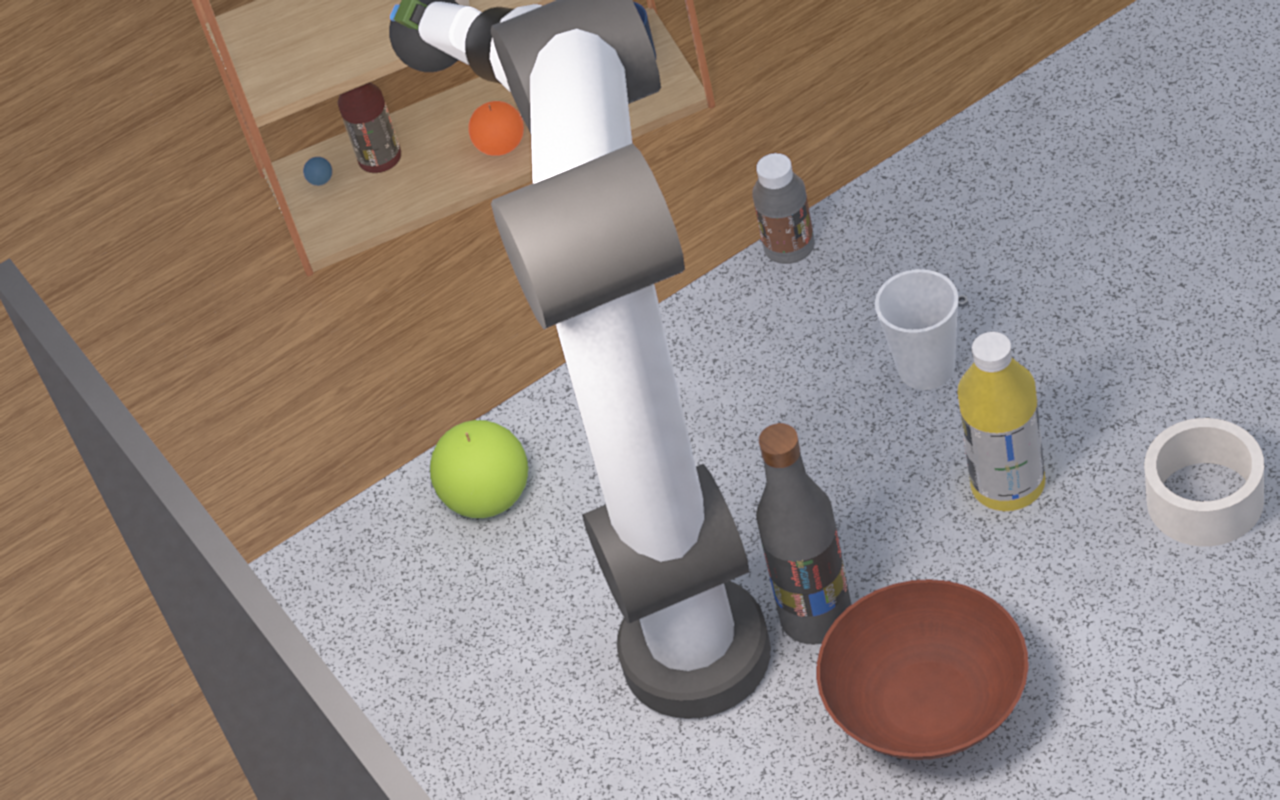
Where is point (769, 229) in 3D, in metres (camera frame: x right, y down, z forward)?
(0.115, -0.151, 2.590)

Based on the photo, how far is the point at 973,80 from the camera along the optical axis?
3.91 meters

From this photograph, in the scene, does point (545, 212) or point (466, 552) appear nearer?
point (545, 212)

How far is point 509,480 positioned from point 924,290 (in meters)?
0.39

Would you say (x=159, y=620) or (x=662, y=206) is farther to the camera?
(x=159, y=620)

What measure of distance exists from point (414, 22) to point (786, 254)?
1.476ft

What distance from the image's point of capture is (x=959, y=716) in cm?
228.4

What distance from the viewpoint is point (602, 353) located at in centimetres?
198.7

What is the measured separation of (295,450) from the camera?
12.140ft

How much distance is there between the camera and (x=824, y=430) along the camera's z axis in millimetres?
2492

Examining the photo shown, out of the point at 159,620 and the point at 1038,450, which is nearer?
the point at 1038,450

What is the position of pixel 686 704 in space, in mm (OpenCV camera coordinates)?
(37, 241, 2310)

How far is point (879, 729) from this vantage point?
2.29 m

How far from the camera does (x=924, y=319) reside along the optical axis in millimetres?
2506

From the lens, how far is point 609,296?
6.311ft

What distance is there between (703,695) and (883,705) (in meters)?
0.14

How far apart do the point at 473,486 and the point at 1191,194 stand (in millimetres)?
694

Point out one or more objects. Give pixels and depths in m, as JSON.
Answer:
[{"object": "bowl", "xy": [922, 668], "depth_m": 2.318}, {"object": "bottle", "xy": [799, 541], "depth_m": 2.248}]
